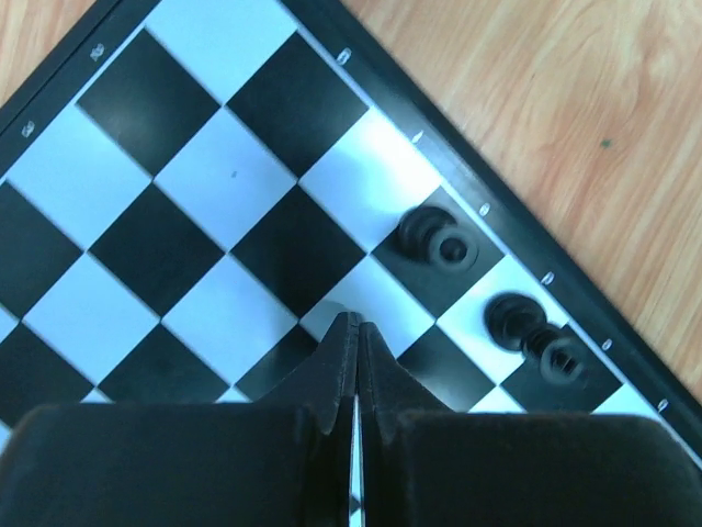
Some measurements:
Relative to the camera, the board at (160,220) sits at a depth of 15 cm.
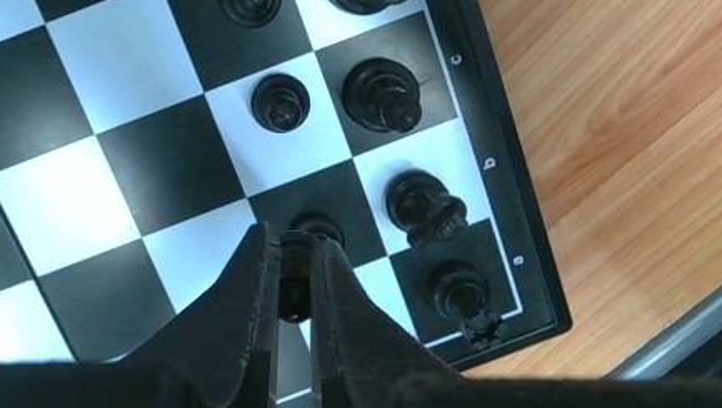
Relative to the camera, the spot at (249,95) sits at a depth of 19 cm.
